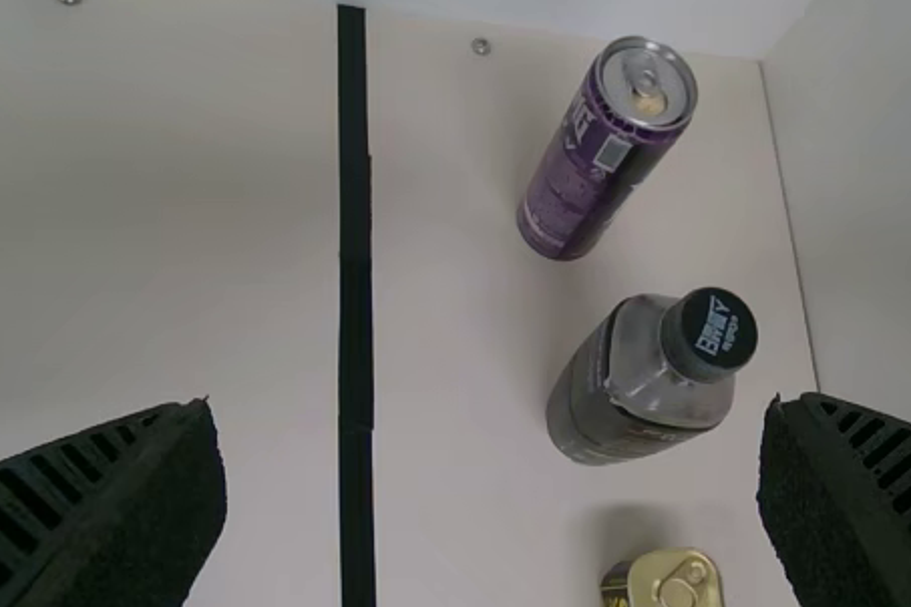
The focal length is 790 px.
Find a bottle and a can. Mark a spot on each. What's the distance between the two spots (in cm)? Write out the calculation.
Bottle: pixel (648, 384), depth ≈ 36.3 cm
Can: pixel (634, 103), depth ≈ 38.5 cm
Offset in the image plane ≈ 13.7 cm
Depth offset = 38.5 − 36.3 = 2.2 cm
Distance = √(offset in the image plane² + depth offset²) = √(13.7² + 2.2²) = 13.9 cm
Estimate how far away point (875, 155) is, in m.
0.50
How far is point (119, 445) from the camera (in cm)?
9.4
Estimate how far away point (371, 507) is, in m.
0.44
